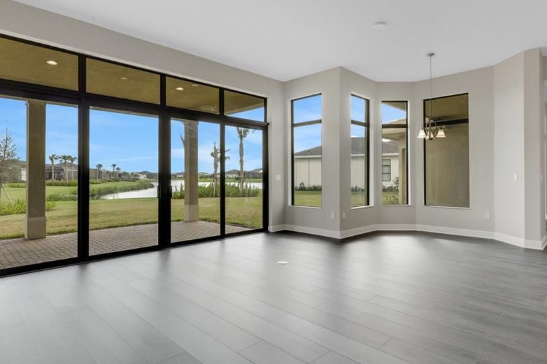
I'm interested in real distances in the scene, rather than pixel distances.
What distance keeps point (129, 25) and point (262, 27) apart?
181cm

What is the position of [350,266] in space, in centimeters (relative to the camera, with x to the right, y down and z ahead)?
(99, 108, 417)

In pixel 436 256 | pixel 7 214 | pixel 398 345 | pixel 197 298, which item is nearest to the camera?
pixel 398 345

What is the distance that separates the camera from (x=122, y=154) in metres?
4.77

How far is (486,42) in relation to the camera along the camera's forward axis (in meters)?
4.79

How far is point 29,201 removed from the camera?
3.97 metres

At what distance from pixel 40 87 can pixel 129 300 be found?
9.55 feet

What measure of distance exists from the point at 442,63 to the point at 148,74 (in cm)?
513

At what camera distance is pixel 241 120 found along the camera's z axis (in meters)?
6.26

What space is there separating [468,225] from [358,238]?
226 cm

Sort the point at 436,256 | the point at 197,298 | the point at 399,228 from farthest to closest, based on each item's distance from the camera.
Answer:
1. the point at 399,228
2. the point at 436,256
3. the point at 197,298

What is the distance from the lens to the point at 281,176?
271 inches

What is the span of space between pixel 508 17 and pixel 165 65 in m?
4.83

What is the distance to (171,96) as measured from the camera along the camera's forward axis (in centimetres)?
524

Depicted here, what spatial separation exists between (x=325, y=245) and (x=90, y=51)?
4.53 meters

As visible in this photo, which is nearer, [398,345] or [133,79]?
[398,345]

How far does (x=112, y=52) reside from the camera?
14.6ft

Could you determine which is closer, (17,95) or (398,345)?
(398,345)

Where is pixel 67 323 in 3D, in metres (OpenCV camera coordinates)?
(-1.62, 1.11, 2.58)

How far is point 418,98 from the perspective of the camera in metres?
6.89

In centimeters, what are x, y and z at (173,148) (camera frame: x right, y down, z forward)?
(-166, -56, 533)

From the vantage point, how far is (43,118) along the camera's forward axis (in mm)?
4062

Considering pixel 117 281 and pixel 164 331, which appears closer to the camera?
pixel 164 331
